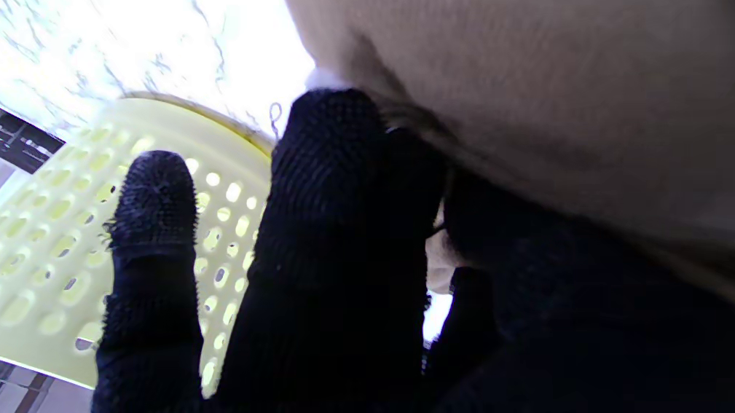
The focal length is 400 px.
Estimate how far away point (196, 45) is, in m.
0.218
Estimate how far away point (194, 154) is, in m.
0.258
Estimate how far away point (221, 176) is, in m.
0.266
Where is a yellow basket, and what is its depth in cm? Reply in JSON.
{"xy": [5, 302], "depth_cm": 18.8}
